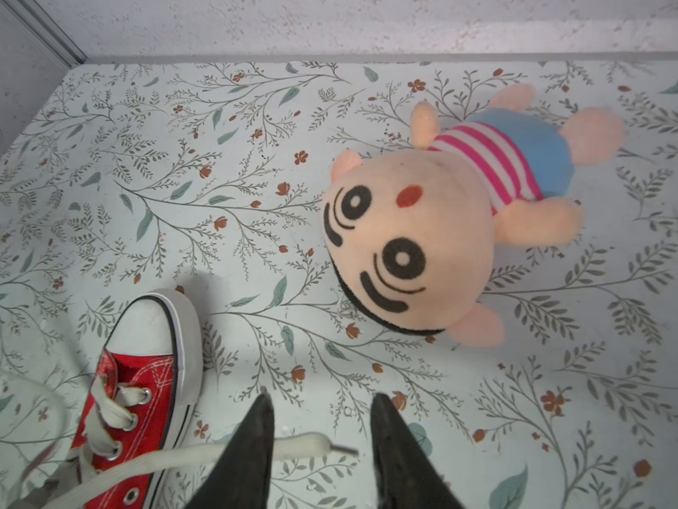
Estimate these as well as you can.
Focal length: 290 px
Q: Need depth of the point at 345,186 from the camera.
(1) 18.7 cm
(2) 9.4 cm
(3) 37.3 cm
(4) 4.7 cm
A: 1
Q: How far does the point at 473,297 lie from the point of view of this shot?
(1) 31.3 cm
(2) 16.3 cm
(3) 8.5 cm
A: 2
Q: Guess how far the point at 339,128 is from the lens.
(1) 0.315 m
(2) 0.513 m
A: 1
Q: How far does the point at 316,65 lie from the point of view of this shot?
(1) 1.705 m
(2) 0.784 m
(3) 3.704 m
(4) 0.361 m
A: 4
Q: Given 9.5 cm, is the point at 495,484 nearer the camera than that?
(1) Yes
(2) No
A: 2
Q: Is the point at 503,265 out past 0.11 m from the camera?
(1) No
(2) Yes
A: 2
